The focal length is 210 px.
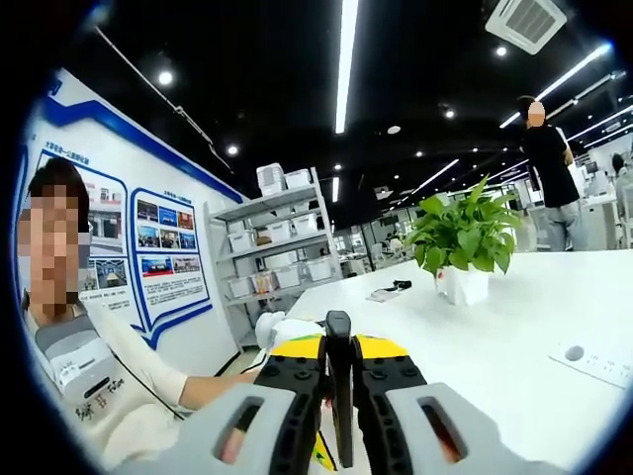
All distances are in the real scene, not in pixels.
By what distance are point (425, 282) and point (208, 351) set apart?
2037 millimetres

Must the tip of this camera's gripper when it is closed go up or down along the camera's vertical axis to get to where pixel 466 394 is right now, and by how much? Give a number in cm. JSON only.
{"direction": "down", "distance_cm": 16.0}

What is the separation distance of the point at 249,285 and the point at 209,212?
1.079 meters

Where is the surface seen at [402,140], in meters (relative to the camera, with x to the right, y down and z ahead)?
(1.317, -1.979, 3.516)

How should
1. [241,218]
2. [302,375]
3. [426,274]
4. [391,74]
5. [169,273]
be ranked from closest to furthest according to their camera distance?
[302,375] → [426,274] → [169,273] → [391,74] → [241,218]

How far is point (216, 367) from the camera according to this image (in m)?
1.596

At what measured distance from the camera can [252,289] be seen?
2.440 meters

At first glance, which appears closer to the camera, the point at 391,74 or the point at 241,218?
the point at 391,74

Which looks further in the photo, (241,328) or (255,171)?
(255,171)

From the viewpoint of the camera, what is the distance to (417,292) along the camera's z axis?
2.590 ft

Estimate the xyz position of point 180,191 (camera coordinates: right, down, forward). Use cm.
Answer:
(-167.6, -56.1, 177.5)

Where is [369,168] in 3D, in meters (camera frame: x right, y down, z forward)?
(0.806, -1.669, 4.449)

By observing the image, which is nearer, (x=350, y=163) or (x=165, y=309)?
(x=165, y=309)

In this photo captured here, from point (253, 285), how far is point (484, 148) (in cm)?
574.7

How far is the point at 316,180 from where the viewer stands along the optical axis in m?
2.325

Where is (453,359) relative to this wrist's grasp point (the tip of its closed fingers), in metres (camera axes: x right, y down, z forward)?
(0.206, 0.157, 0.160)

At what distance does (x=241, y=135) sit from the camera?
2472mm

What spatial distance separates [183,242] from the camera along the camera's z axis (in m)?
1.721

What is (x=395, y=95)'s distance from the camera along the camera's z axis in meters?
2.267

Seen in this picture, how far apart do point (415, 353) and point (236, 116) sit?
2.862 m

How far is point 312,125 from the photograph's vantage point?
272.1cm

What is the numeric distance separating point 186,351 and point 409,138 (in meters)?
4.614

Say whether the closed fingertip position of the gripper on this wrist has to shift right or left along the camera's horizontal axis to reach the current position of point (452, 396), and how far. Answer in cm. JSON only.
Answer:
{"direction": "right", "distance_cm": 2.8}

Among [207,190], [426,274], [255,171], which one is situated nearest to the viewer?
[426,274]

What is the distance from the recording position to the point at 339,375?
0.339 ft

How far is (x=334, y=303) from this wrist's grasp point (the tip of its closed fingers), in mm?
893

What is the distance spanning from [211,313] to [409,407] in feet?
7.967
